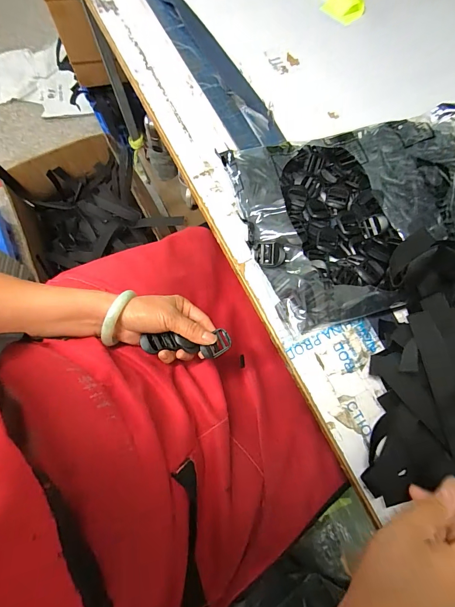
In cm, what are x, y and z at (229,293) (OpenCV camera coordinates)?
(0.6, -1.7, 55.0)

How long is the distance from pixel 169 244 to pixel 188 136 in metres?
0.171

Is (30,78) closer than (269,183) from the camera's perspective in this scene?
No

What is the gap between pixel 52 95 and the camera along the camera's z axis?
4.643ft

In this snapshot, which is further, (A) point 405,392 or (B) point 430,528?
(A) point 405,392

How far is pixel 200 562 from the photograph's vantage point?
32.8cm

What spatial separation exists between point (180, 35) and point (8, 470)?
26.73 inches

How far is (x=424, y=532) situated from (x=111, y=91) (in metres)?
1.259

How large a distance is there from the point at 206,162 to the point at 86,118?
120.9 centimetres

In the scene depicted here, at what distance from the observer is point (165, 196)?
108.5 centimetres

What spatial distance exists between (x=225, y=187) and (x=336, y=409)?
13.33 inches

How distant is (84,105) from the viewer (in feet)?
4.378

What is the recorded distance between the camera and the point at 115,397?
1.019 ft

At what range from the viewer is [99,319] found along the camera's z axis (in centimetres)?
38.0

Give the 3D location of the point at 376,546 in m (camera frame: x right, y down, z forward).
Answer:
(0.124, 0.200, 0.260)

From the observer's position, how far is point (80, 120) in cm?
137.2

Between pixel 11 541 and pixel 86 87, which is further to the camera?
pixel 86 87

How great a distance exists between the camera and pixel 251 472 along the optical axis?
1.300 feet

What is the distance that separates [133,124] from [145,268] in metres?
0.831

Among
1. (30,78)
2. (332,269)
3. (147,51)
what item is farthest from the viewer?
(30,78)

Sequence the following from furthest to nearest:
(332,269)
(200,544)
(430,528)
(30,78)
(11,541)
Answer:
(30,78)
(332,269)
(200,544)
(430,528)
(11,541)

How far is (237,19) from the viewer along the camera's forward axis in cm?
63.8

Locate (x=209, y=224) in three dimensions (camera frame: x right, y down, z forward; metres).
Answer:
(-0.024, -0.115, 0.461)
